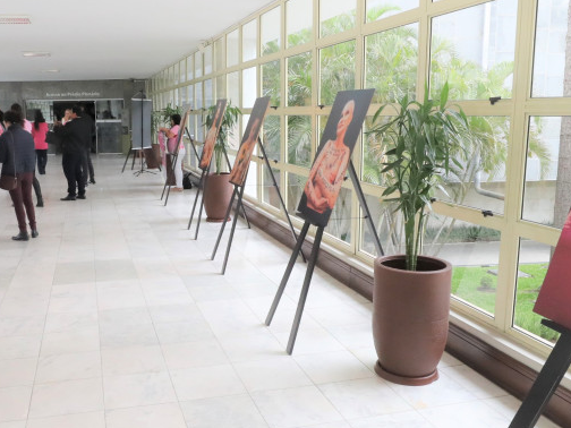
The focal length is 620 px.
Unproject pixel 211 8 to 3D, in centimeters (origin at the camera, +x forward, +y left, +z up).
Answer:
(822, 96, 269)

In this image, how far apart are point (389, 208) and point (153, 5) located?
15.9ft

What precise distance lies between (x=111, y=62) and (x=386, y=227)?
13.6 meters

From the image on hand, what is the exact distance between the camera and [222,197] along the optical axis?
8617 mm

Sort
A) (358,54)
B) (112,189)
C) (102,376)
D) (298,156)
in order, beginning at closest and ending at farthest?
(102,376), (358,54), (298,156), (112,189)

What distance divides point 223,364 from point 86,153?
9123 mm

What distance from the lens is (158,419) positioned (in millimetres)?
3091

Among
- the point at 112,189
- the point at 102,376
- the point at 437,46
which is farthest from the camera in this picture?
the point at 112,189

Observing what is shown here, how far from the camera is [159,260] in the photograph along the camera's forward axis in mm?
6472

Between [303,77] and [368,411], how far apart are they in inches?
183

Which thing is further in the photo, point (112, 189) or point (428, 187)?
point (112, 189)

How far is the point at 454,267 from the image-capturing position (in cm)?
413

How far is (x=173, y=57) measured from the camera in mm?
15236

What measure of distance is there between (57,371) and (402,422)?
204 centimetres

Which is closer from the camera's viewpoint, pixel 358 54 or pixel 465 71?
pixel 465 71

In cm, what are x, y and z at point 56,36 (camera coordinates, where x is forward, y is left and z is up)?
(1100, 393, 305)

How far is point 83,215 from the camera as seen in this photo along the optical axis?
945 cm

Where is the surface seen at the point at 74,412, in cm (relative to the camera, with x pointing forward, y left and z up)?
(319, 106, -101)

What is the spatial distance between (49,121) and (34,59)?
39.5 feet

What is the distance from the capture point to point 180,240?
7.50 m

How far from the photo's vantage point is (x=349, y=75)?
574cm

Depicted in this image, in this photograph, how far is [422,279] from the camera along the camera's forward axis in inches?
129
